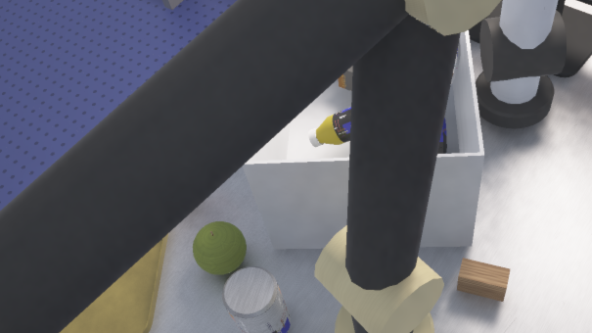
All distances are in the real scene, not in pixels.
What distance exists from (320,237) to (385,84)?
49.7cm

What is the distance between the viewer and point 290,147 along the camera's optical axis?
1.066m

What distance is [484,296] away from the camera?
0.845 m

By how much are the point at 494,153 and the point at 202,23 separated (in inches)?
74.82

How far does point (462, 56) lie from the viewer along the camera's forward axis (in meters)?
0.906

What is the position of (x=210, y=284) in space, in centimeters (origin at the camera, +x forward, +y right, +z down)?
(93.1, -13.0, 18.0)

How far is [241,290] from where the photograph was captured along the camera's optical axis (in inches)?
31.23

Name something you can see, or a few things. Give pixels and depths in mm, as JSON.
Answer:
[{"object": "block", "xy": [482, 279], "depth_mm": 818}, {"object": "can", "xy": [256, 306], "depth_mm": 776}]

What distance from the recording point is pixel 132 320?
0.912m

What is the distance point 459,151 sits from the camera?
1.002 metres

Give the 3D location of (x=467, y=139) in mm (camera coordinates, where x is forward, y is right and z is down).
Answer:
(873, 246, -39)

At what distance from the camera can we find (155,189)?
1.127ft

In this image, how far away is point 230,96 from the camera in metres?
0.344
